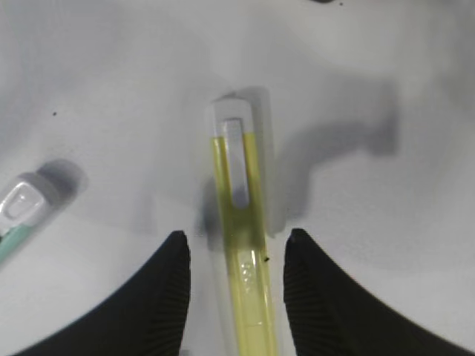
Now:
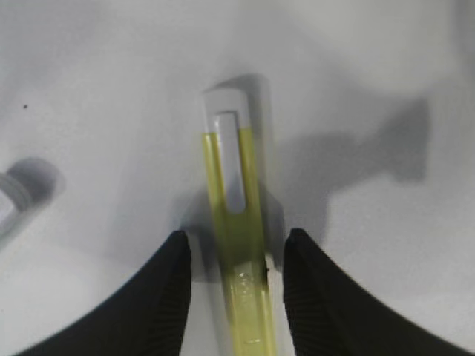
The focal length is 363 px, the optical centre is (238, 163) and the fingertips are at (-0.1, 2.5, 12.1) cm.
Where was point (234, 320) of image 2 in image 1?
[237, 304]
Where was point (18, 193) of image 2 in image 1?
[48, 190]
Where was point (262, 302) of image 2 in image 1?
[263, 287]
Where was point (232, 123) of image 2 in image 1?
[238, 128]
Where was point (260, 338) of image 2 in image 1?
[262, 321]
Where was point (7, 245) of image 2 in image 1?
[35, 238]
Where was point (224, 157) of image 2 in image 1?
[231, 158]
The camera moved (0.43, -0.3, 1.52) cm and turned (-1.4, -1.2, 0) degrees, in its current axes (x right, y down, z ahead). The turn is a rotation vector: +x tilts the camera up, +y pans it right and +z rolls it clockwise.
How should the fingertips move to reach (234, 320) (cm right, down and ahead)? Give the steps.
In image 1: (237, 304)
Lens distortion: small
With the camera's turn undone = (237, 304) rotated by (1.4, 1.2, 0) degrees = (245, 294)
Parallax in y = 294 − 320 = -26 px
Pixels from centre = 294 − 163 = 131 px
Depth = (focal length × move down − pixels from centre × move ahead) / parallax = (363 × (-0.3) − 131 × 1.52) / (-26) = (-108.9 − 199.12) / (-26) = -308.02 / (-26) = 11.8 cm
Right of the camera = (x − centre x) × depth / focal length = (234 − 238) × 11.8 / 363 = -0.1 cm
Down from the camera = (y − centre y) × depth / focal length = (320 − 163) × 11.8 / 363 = 5.1 cm
From the fingertips = (right, down, depth) − fingertips = (-0.1, 5.1, 11.8) − (-0.1, 2.5, 12.1) = (0.0, 2.6, -0.3) cm
Would closing now pinch that exact spot? no
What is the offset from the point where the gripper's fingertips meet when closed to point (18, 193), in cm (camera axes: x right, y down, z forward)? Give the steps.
In image 1: (48, 190)
Lens distortion: small
With the camera's turn undone = (48, 190) rotated by (1.4, 1.2, 0) degrees = (58, 181)
Parallax in x = 58 − 18 = 40 px
Pixels from centre = 58 − 238 = -180 px
Depth = (focal length × move right − pixels from centre × move ahead) / parallax = (363 × 0.43 − (-180) × 1.52) / 40 = (156.09 − (-273.6)) / 40 = 429.69 / 40 = 10.7 cm
Right of the camera = (x − centre x) × depth / focal length = (18 − 238) × 10.7 / 363 = -6.5 cm
Down from the camera = (y − centre y) × depth / focal length = (193 − 163) × 10.7 / 363 = 0.9 cm
From the fingertips = (right, down, depth) − fingertips = (-6.5, 0.9, 10.7) − (-0.1, 2.5, 12.1) = (-6.4, -1.6, -1.4) cm
Would closing now pinch that exact spot? no
